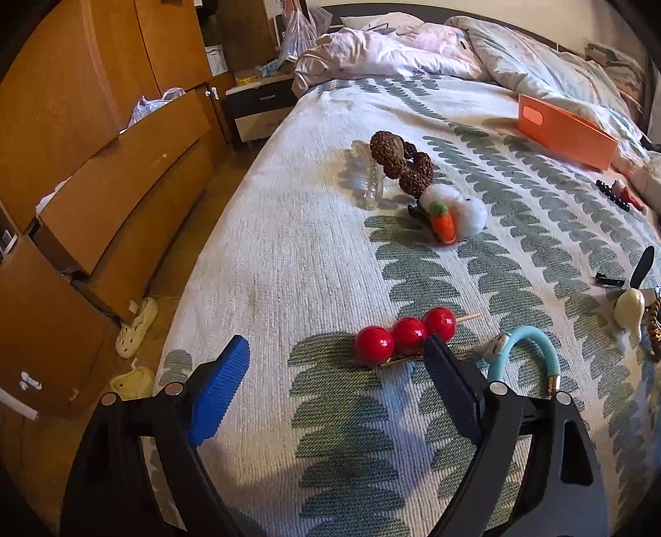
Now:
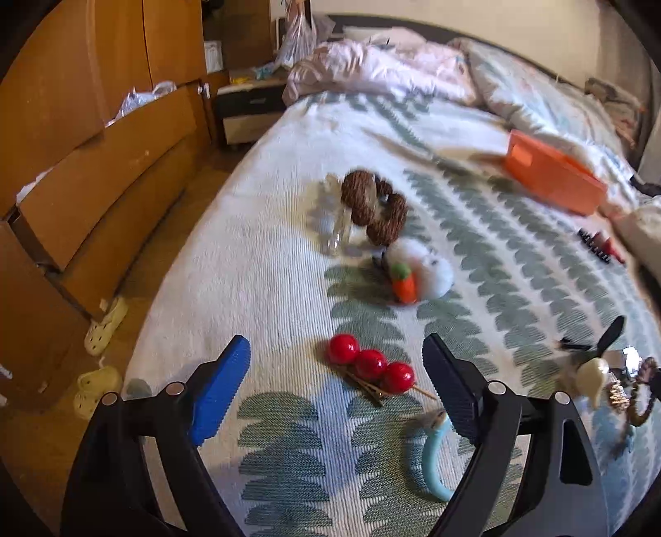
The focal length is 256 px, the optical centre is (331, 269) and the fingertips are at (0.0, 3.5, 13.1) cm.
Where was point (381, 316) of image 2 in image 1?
[425, 256]
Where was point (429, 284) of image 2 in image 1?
[466, 219]
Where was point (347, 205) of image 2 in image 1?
[378, 159]
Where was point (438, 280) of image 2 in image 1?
[474, 214]
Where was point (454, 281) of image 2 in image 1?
[488, 221]
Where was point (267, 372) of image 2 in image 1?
[317, 315]
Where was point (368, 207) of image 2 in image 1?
[398, 158]
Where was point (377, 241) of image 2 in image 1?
[411, 188]
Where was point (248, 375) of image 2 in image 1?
[297, 321]
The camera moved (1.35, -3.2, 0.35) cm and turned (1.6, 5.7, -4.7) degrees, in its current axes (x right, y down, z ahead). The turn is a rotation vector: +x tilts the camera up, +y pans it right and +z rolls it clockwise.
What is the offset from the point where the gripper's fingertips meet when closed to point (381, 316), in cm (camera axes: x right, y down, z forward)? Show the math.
In image 1: (425, 256)
Lens distortion: small
Corrected for the turn = (425, 256) rotated by (-1.6, -5.7, 4.7) degrees = (397, 270)
Disparity in y = 270 - 316 = -46 px
Pixels from centre = 270 - 269 = 1 px
Depth = (focal length · move down - pixels from centre · move ahead) / disparity = (256 · (-3.2) - 1 · 0.35) / (-46) = (-819.2 - 0.35) / (-46) = -819.55 / (-46) = 17.8 cm
Right of the camera = (x - centre x) · depth / focal length = (381 - 331) · 17.8 / 256 = 3.5 cm
Down from the camera = (y - centre y) · depth / focal length = (316 - 269) · 17.8 / 256 = 3.3 cm
From the fingertips = (right, down, depth) - fingertips = (3.5, 3.3, 17.8) - (0.0, 3.5, 13.1) = (3.5, -0.2, 4.7) cm
Between the fingers? no
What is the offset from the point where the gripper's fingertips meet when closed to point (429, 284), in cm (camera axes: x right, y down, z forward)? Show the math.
In image 1: (466, 219)
Lens distortion: too large to triangulate
Depth ≈ 15.8 cm
Right of the camera ≈ 6.3 cm
Down from the camera ≈ 1.0 cm
From the fingertips = (right, down, depth) - fingertips = (6.3, 1.0, 15.8) - (0.0, 3.5, 13.1) = (6.3, -2.5, 2.7) cm
Between the fingers? no
